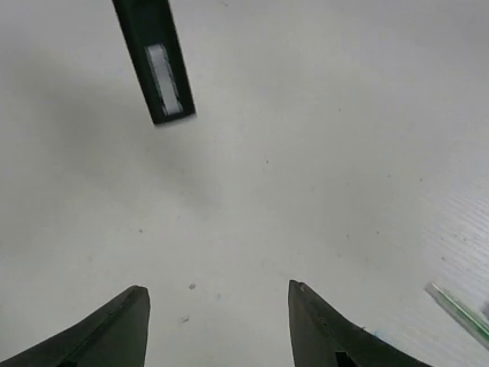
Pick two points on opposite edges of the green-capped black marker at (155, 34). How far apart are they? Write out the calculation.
True span ≈ 2.5 cm
Edges: (126, 42), (175, 29)
Span in the image = √((175 − 126)² + (42 − 29)²) = 51 px
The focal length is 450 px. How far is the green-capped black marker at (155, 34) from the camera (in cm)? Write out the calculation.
Distance from the camera = focal length × true span / span in the image = 450 × 2.5 / 51 = 22.1 cm
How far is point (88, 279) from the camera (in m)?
0.397
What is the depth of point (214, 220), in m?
0.363
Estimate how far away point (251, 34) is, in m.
0.384
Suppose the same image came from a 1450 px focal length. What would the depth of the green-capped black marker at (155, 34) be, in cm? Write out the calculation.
Distance from the camera = focal length × true span / span in the image = 1450 × 2.5 / 51 = 71.1 cm
